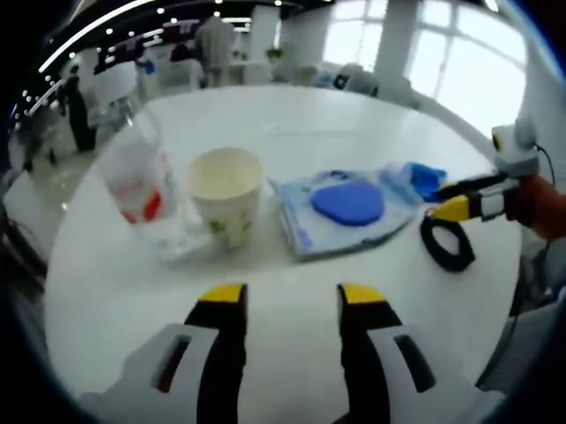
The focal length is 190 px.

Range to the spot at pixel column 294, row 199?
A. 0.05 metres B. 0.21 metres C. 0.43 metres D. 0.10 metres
B. 0.21 metres
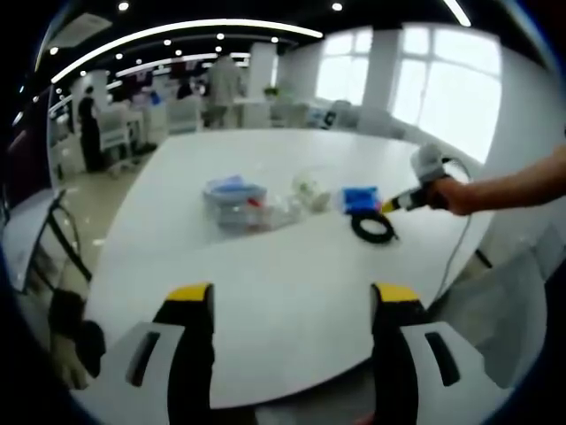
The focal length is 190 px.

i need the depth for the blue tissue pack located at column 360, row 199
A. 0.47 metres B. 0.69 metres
A. 0.47 metres
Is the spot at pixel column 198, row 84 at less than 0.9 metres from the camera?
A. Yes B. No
B. No
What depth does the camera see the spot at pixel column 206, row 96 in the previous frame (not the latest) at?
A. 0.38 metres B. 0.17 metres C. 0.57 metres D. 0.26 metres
C. 0.57 metres
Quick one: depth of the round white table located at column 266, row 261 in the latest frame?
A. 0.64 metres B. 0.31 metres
B. 0.31 metres
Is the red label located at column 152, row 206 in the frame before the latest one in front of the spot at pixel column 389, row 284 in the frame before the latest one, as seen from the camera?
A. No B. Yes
B. Yes
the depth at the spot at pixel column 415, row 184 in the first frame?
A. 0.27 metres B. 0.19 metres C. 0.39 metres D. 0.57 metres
A. 0.27 metres
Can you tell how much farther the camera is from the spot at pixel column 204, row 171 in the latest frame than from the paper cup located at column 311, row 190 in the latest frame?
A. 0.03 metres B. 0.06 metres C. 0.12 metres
C. 0.12 metres
